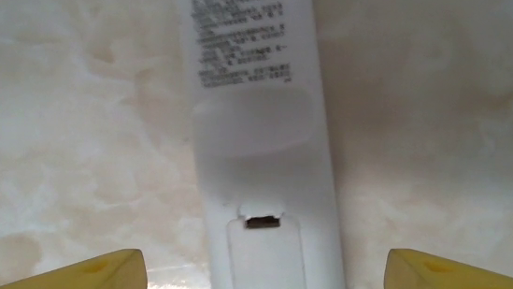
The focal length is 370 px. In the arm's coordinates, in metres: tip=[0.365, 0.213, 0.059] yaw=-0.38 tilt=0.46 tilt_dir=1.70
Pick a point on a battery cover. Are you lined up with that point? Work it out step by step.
Battery cover: pixel (266, 284)
Spot straight below the gripper: (285, 232)
Error right in the image ≈ -0.007 m
Error up in the image ≈ -0.019 m
Image right, in the arm's axes = (cos(yaw), sin(yaw)) = (cos(-0.38), sin(-0.38)) = (0.929, -0.371)
Image up, in the arm's axes = (-sin(yaw), cos(yaw)) = (0.371, 0.929)
Move = error right × image right + error up × image up = -0.007 × (0.929, -0.371) + (-0.019) × (0.371, 0.929) = (-0.014, -0.015) m
Goal = tip + move = (0.365, 0.213) + (-0.014, -0.015) = (0.351, 0.198) m
Distance to move = √((-0.014)² + (-0.015)²) = 0.021 m
Lined up (within 0.02 m)? 0.021 ≥ 0.02, so no
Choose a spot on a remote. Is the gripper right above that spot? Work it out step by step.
Remote: pixel (254, 115)
Spot straight below the gripper: (285, 232)
Error right in the image ≈ -0.011 m
Error up in the image ≈ 0.039 m
Image right, in the arm's axes = (cos(yaw), sin(yaw)) = (cos(-0.38), sin(-0.38)) = (0.929, -0.371)
Image up, in the arm's axes = (-sin(yaw), cos(yaw)) = (0.371, 0.929)
Move = error right × image right + error up × image up = -0.011 × (0.929, -0.371) + 0.039 × (0.371, 0.929) = (0.004, 0.040) m
Goal = tip + move = (0.365, 0.213) + (0.004, 0.040) = (0.369, 0.253) m
Distance to move = √(0.004² + 0.040²) = 0.040 m
Lined up (within 0.02 m)? 0.040 ≥ 0.02, so no
